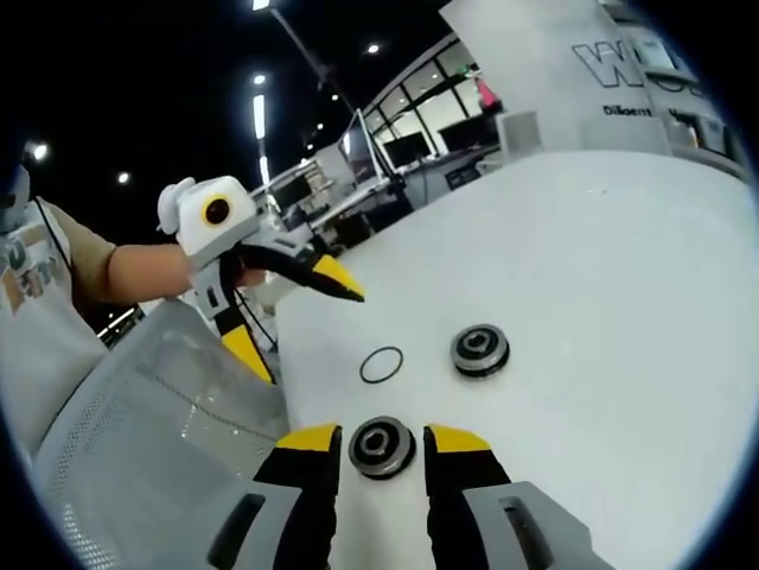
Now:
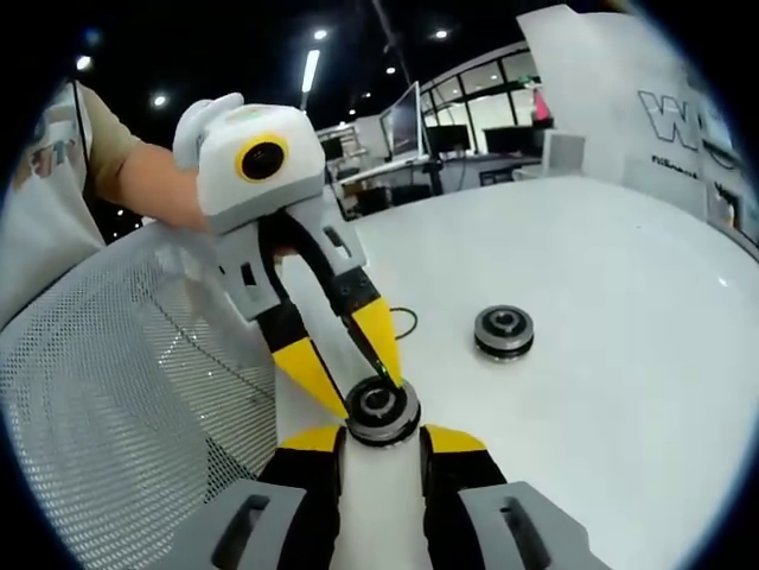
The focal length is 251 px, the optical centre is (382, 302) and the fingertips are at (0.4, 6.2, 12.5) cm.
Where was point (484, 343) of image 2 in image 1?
[463, 368]
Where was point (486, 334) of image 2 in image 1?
[463, 360]
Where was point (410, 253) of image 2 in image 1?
[389, 286]
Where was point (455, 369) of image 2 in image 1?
[442, 395]
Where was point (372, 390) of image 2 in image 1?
[370, 432]
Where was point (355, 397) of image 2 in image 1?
[356, 442]
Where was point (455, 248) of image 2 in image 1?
[429, 271]
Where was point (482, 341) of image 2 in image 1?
[460, 367]
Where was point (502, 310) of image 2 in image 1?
[474, 332]
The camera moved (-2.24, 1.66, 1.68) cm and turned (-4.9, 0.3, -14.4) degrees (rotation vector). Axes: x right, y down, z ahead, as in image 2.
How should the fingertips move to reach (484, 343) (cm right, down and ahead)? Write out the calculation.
In image 1: (463, 368)
Lens distortion: too large to triangulate
Depth by eye ~ 15.0 cm
Right of the camera ~ 6.5 cm
Down from the camera ~ 2.6 cm
Offset = (right, down, depth) - fingertips = (6.5, 2.6, 15.0) - (0.4, 6.2, 12.5) = (6.1, -3.6, 2.5) cm
Is that point where the fingertips would close? no
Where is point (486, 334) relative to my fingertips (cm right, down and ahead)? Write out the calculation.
In image 1: (463, 360)
Lens distortion: too large to triangulate
Depth by eye ~ 15.0 cm
Right of the camera ~ 6.7 cm
Down from the camera ~ 2.0 cm
Offset = (right, down, depth) - fingertips = (6.7, 2.0, 15.0) - (0.4, 6.2, 12.5) = (6.3, -4.2, 2.5) cm
Is that point where the fingertips would close? no
